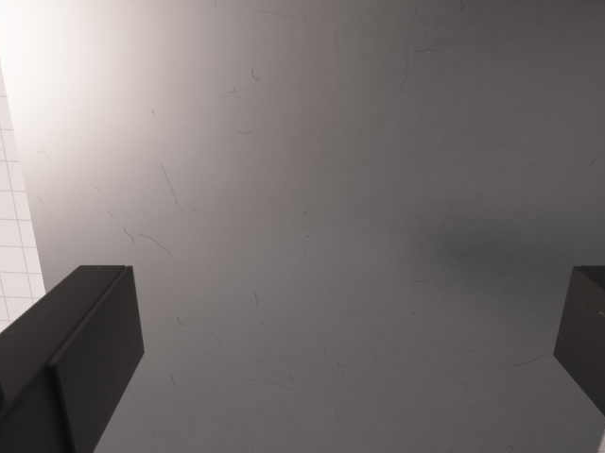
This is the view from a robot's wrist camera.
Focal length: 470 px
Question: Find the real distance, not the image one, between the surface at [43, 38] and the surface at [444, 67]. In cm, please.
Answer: Straight line: 12.1 cm.

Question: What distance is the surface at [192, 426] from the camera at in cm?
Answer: Roughly 19.2 cm.

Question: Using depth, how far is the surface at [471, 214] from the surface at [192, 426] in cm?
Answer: My estimate is 13.8 cm.

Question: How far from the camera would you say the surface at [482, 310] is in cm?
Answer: Its depth is about 17.3 cm.

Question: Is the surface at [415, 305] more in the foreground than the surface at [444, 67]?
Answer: no

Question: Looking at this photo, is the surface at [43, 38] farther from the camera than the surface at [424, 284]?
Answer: no

